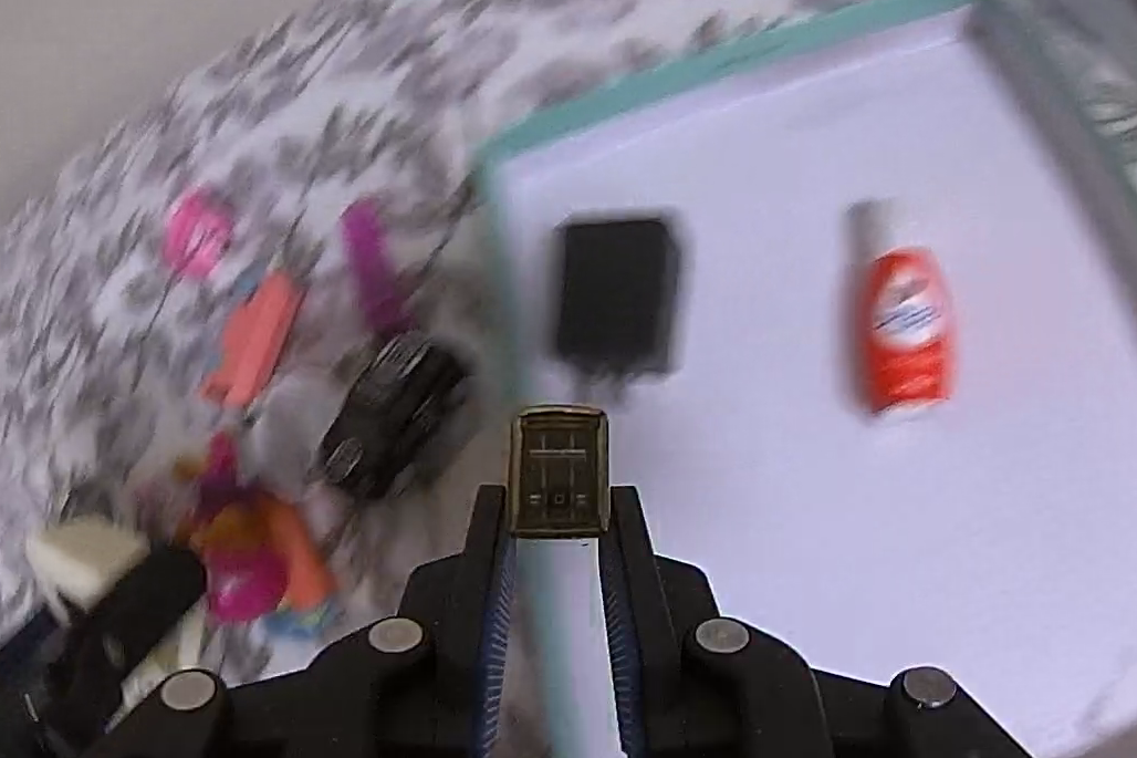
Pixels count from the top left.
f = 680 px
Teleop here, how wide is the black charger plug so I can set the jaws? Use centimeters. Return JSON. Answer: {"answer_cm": 4.3}
